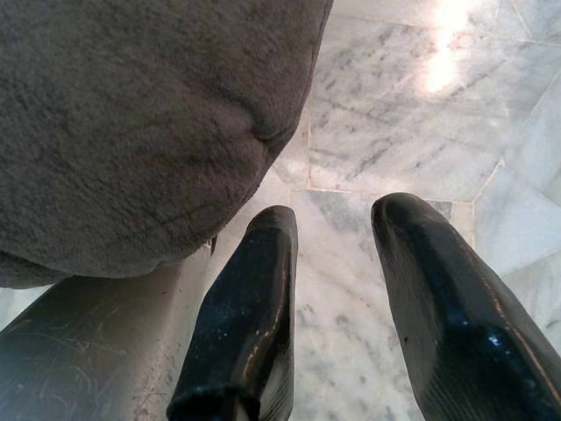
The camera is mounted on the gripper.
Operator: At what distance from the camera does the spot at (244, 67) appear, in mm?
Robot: ~74mm.
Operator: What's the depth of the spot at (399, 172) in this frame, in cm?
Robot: ~64.3cm.
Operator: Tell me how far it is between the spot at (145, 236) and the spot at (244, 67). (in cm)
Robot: ~4.4cm.
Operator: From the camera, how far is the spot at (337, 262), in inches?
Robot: ~25.0in.
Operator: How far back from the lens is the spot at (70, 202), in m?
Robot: ~0.070m.
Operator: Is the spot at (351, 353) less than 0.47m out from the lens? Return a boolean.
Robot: False
